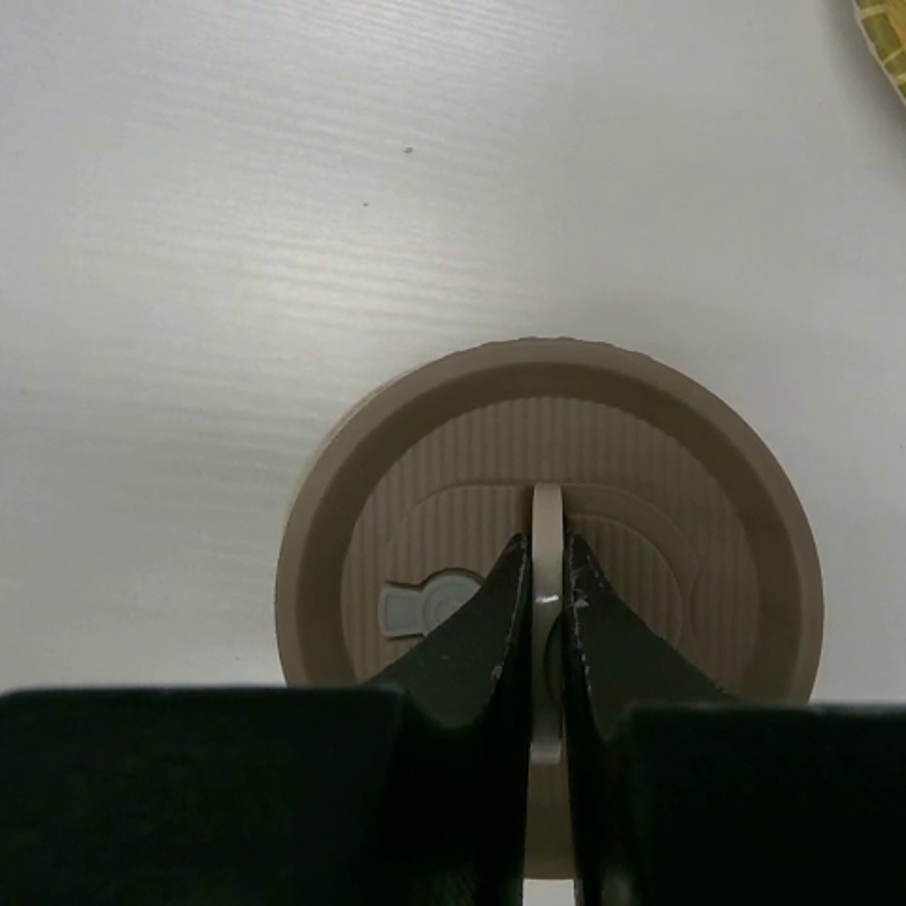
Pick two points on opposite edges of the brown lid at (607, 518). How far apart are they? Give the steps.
Actual size ≈ 10.4 cm
Edges: (292, 507), (807, 526)
Size in the image = sqrt((807 - 292)^2 + (526 - 507)^2) = 515 px
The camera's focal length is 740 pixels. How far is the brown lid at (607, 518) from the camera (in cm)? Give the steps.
Depth = focal length * actual size / size in the image = 740 * 10.4 / 515 = 14.9 cm
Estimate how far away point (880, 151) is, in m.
0.247
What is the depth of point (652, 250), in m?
0.238
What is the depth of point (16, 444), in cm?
21.5
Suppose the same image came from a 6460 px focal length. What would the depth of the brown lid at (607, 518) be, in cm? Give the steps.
Depth = focal length * actual size / size in the image = 6460 * 10.4 / 515 = 130.5 cm
